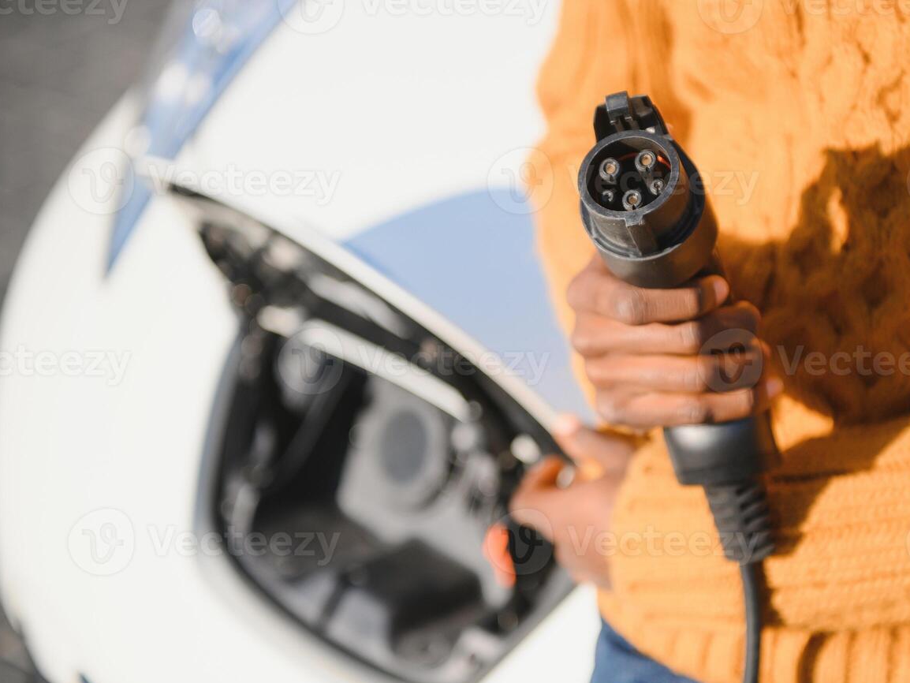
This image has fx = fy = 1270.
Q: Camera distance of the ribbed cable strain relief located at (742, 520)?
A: 54.1 cm
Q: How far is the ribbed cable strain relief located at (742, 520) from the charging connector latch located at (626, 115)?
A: 17.9 cm
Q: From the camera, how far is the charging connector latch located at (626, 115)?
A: 47.2 cm
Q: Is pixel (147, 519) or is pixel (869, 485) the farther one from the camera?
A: pixel (147, 519)
